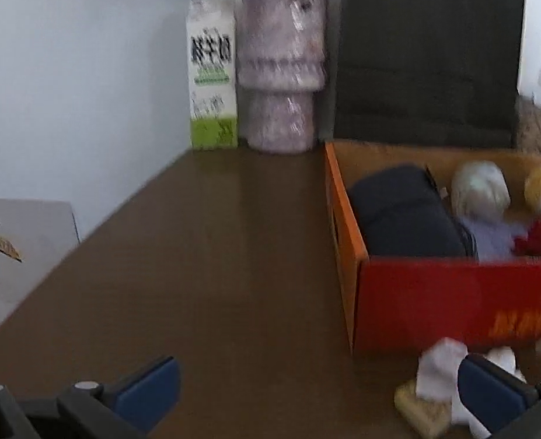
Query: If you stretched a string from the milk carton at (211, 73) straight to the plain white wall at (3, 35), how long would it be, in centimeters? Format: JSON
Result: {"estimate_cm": 56.3}
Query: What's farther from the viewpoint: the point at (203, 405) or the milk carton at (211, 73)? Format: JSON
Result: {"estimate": "milk carton at (211, 73)"}
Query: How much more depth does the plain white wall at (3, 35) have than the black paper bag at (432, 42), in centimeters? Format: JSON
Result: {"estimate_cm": 24.2}
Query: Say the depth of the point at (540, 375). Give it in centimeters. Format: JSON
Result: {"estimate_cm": 22.3}
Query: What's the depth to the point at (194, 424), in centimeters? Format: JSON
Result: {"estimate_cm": 21.6}
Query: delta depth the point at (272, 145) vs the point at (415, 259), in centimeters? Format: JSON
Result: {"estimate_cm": 36.2}
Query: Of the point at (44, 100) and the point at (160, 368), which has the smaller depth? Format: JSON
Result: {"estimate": "point at (160, 368)"}
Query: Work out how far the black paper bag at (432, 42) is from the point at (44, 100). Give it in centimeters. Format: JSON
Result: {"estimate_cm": 75.3}
